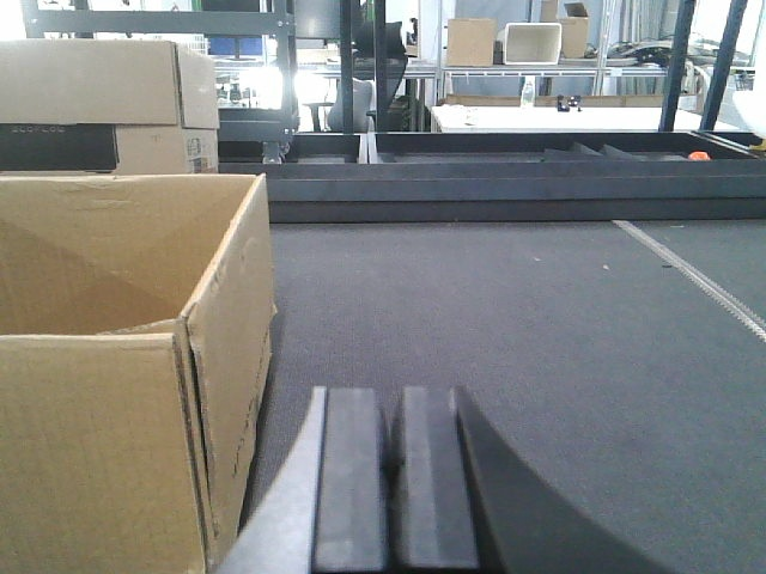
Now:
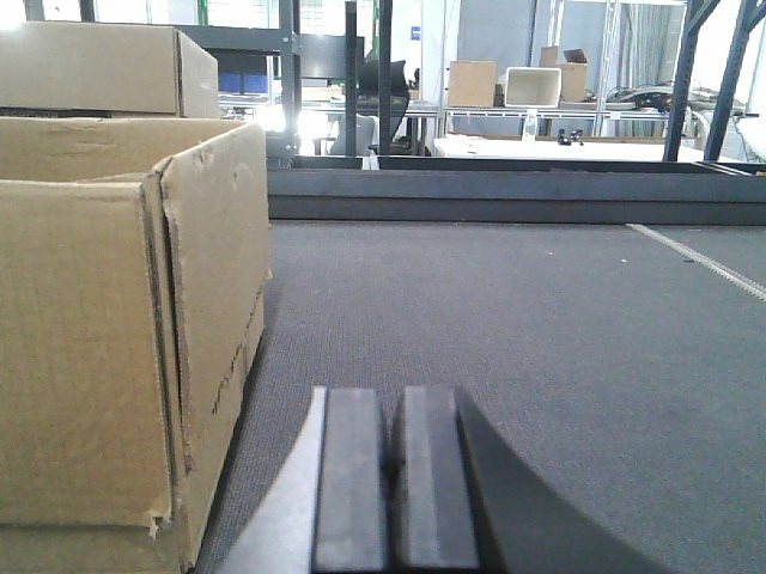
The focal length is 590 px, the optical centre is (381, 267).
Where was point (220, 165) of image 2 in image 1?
[231, 266]
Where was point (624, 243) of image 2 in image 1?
[608, 245]
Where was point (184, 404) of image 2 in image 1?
[212, 487]
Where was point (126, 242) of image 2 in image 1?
[162, 379]
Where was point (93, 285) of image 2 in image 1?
[137, 411]
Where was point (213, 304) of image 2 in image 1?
[230, 388]
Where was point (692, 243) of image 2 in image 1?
[672, 243]
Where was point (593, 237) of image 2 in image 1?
[579, 238]
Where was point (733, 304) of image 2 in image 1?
[701, 317]
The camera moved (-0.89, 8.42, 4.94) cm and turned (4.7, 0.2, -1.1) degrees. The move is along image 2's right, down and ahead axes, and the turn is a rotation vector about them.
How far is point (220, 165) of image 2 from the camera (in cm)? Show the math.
In image 1: (231, 266)
Lens distortion: small
Without the rotation = (231, 266) rotated by (-4.7, -0.2, 1.1) degrees = (228, 312)
Parallax in y = 312 - 165 = 147 px
Pixels from centre = 312 - 267 = 45 px
Depth = (focal length × move down - pixels from centre × move ahead) / parallax = (590 × 8.42 - 45 × 4.94) / 147 = (4967.8 - 222.3) / 147 = 4745.5 / 147 = 32.3 cm
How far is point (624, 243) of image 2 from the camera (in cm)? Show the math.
In image 1: (608, 245)
Lens distortion: small
Without the rotation = (608, 245) rotated by (-4.7, -0.2, 1.1) degrees = (606, 298)
Parallax in y = 298 - 243 = 55 px
Pixels from centre = 298 - 267 = 31 px
Depth = (focal length × move down - pixels from centre × move ahead) / parallax = (590 × 8.42 - 31 × 4.94) / 55 = (4967.8 - 153.14) / 55 = 4814.66 / 55 = 87.5 cm
